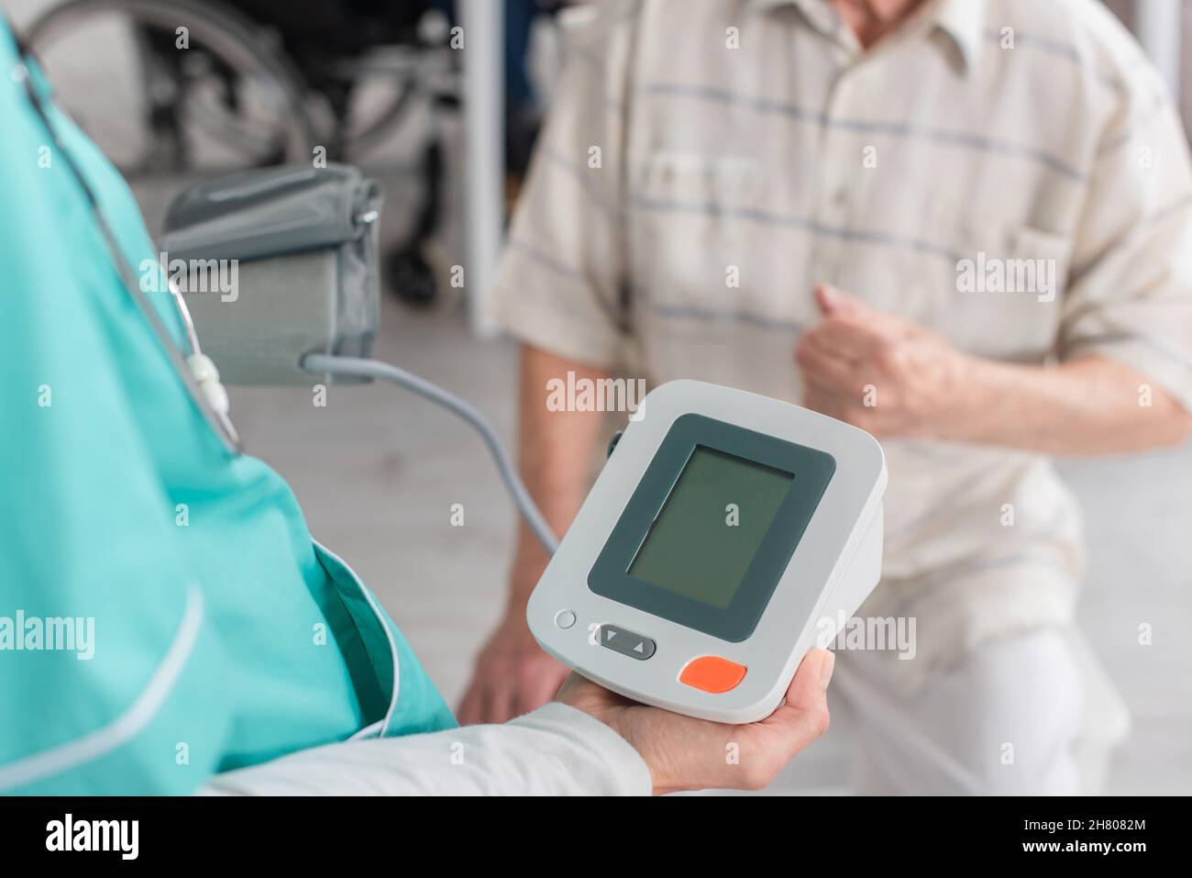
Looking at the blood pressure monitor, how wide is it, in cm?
13.8cm
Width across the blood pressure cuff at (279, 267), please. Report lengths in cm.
11.3cm
